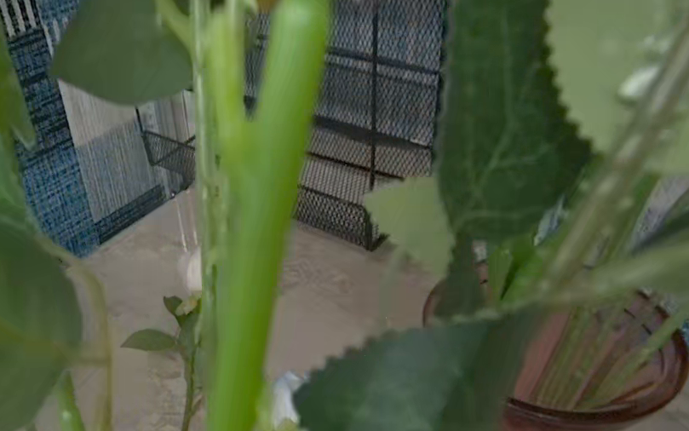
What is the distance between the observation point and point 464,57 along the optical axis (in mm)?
90

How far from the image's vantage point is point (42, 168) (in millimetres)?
679

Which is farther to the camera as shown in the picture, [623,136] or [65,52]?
[65,52]

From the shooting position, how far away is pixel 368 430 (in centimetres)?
7.2

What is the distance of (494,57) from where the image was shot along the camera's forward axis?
90 millimetres

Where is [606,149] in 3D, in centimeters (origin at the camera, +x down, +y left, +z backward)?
(-0.7, -3.3, -8.9)

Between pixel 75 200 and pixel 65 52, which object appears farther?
pixel 75 200

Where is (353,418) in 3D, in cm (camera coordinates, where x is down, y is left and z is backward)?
(2.4, -0.1, -7.3)

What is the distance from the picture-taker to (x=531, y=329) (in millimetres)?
84

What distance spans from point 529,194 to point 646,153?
14 millimetres

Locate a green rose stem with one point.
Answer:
(252,290)

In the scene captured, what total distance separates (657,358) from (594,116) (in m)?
0.20

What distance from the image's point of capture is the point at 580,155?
9.4cm

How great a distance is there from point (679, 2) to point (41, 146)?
0.72m

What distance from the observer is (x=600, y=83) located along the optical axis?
3.52 inches

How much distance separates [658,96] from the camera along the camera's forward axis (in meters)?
0.09
